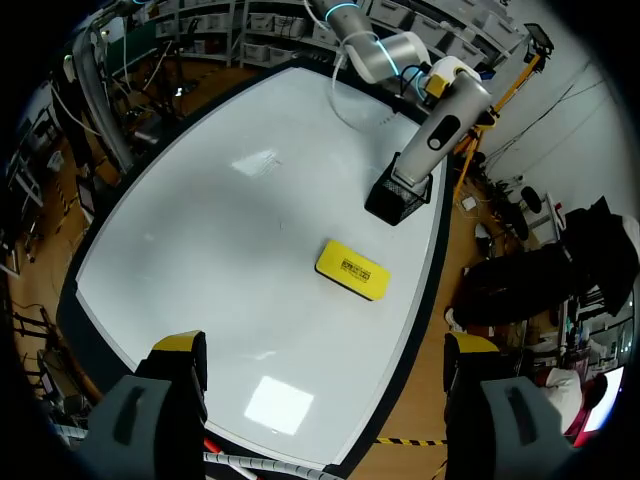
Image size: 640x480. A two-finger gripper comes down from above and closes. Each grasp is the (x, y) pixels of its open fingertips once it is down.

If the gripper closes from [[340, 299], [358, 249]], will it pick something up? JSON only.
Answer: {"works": true}

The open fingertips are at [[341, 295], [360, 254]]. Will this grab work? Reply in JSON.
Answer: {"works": true}

